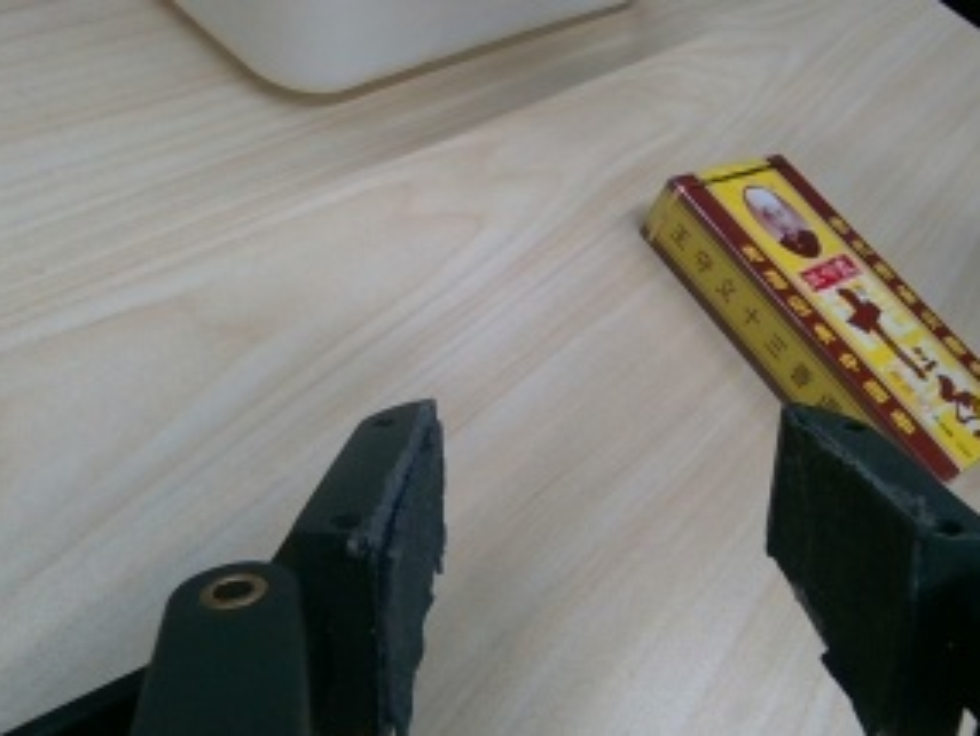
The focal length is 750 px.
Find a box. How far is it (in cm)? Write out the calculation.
Position in the image: (813, 304)
Edge pixels: (686, 176), (965, 465)
Apparent size = sqrt((965 - 686)^2 + (465 - 176)^2) = 402 px
Real size: about 11.8 cm
Depth = focal length * real size / apparent size = 750 * 11.8 / 402 = 22.0 cm
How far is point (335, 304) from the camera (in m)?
0.193
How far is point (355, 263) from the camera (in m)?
0.203
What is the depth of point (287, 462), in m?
0.165
